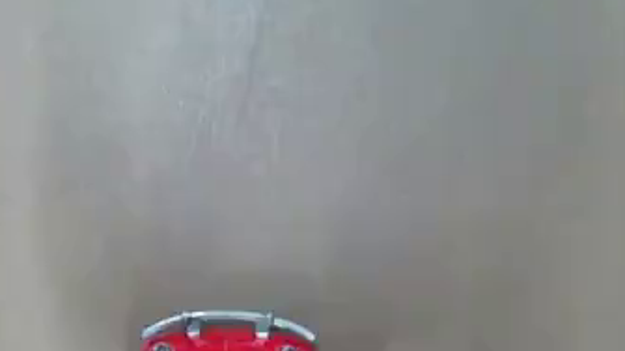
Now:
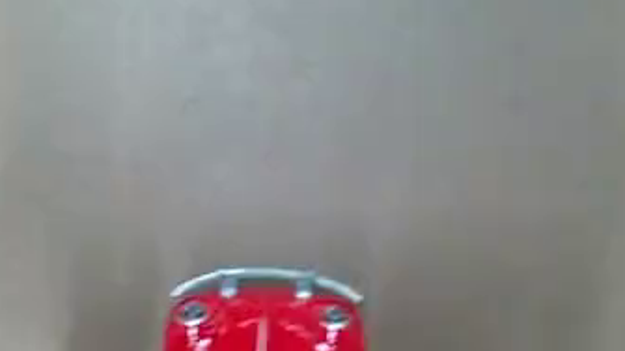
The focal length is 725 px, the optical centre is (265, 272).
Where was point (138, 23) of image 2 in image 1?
[113, 186]
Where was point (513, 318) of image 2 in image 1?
out of view
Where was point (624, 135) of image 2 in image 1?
[555, 289]
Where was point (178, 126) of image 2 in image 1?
[149, 279]
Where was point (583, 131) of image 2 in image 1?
[518, 286]
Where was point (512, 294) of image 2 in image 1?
out of view
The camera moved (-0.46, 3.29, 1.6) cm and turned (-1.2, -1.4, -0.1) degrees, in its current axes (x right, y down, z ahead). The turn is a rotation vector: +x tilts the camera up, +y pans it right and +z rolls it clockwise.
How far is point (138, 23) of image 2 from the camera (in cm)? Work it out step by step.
Match in image 1: (113, 186)
Lens distortion: small
Corrected for the turn = (113, 186) rotated by (1.2, 1.4, 0.1) degrees = (131, 171)
Shift in y = 171 - 23 = 148 px
Pixels from centre = 171 - 272 = -101 px
Depth = (focal length · move down - pixels from centre · move ahead) / shift = (725 · 3.29 - (-101) · 1.6) / 148 = (2385.25 - (-161.6)) / 148 = 2546.85 / 148 = 17.2 cm
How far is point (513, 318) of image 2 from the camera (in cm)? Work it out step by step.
Match in image 1: out of view, so can't triangulate
Estimated depth ≈ 17.5 cm
